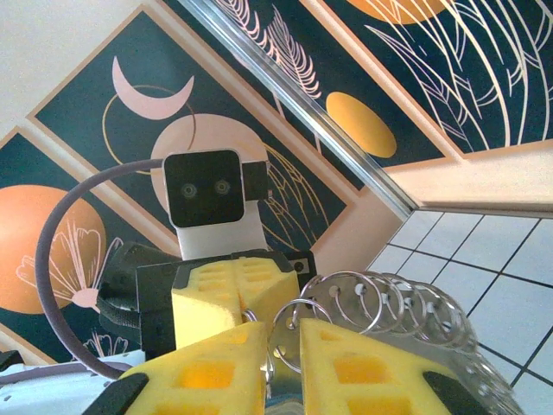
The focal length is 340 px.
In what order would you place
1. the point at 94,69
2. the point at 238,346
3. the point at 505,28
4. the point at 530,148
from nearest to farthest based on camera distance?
the point at 238,346, the point at 505,28, the point at 530,148, the point at 94,69

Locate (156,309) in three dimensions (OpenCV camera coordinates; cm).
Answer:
(-6.2, 5.2, 17.8)

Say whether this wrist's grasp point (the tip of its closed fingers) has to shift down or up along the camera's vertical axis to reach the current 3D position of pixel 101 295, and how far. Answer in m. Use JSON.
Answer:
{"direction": "down", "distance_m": 0.026}

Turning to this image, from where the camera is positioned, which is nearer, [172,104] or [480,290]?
[480,290]

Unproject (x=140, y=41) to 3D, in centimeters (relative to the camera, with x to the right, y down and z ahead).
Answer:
(-28.2, -35.2, 70.2)

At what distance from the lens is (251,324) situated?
0.09m

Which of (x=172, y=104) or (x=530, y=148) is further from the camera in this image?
(x=172, y=104)

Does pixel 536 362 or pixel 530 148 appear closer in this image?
pixel 536 362

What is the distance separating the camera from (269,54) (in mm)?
716

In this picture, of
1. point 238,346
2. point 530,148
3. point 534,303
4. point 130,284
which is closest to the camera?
point 238,346

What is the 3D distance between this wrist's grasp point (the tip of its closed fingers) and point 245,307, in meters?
0.02

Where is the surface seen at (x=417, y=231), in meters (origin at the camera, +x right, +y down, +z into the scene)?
(0.288, 0.041, 0.693)

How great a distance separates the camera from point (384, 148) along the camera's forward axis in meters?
0.69

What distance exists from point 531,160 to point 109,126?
0.73m

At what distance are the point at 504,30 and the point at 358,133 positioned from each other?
39.6cm

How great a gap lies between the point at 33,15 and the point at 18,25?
0.112ft

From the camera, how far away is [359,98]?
608 mm

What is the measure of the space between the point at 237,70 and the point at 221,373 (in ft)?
2.48

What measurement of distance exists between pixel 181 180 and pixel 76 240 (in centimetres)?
62.4

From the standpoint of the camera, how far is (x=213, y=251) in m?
0.20

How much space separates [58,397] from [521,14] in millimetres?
528

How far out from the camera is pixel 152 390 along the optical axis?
0.193ft

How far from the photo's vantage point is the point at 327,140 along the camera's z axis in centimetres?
77.2

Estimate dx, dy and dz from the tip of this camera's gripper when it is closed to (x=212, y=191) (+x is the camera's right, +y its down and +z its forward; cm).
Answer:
(-3.8, -4.5, 9.8)

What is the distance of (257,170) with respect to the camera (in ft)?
0.64

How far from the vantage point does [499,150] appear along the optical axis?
46.2 cm

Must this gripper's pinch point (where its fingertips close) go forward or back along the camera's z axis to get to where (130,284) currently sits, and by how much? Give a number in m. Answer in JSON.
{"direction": "forward", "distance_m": 0.151}
